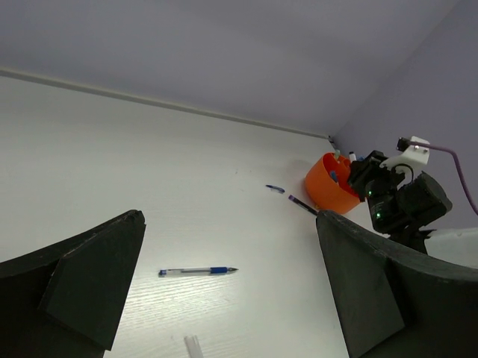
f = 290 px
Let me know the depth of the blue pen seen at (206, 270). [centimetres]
The camera is 48.1 cm from the blue pen seen at (206, 270).

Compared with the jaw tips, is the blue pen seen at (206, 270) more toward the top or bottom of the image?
The blue pen seen at (206, 270) is nearer the bottom of the image than the jaw tips.

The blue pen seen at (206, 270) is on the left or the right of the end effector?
From what I can see, left.

